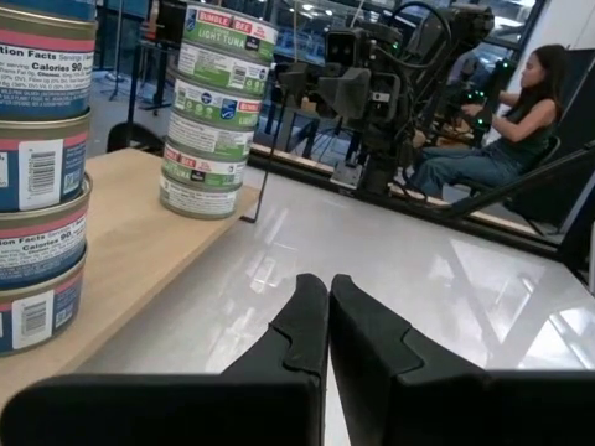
the spot at x=45, y=280 camera range - 8.5 inches.
far object the spot at x=340, y=47 vs the spot at x=260, y=78 - The spot at x=340, y=47.
the spot at x=39, y=221 distance from viewpoint - 7.7 inches.
